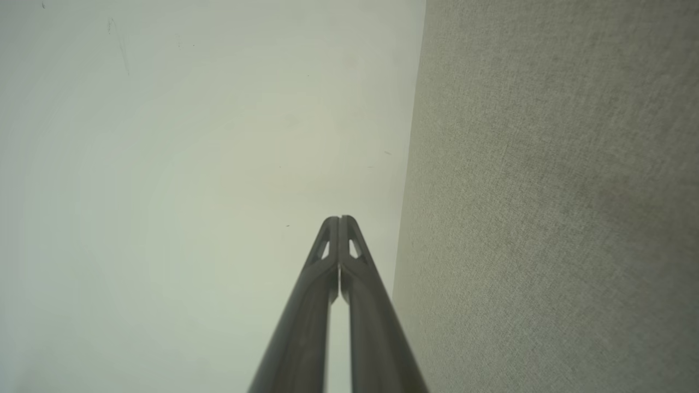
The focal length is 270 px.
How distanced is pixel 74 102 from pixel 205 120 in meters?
0.149

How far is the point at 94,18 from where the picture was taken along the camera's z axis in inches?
10.49

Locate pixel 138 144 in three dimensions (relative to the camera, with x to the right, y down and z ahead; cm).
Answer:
(-24.8, -8.5, 30.8)

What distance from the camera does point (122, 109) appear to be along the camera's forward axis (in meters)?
0.294

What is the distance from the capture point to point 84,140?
0.302 m

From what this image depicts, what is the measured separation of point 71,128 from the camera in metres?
0.294

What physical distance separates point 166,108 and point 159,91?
0.019 meters

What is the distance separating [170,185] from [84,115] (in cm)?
11.6

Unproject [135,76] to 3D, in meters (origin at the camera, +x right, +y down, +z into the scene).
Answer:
(-0.238, -0.157, 0.288)

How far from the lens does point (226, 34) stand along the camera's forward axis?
0.280 meters

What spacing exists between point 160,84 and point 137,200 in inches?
5.77

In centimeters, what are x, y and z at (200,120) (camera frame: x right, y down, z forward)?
(-16.9, -11.0, 29.9)

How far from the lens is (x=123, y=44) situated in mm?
278

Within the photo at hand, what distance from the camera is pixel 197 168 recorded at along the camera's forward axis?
32.7 cm

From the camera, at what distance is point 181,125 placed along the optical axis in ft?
0.999

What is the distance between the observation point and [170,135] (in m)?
0.308
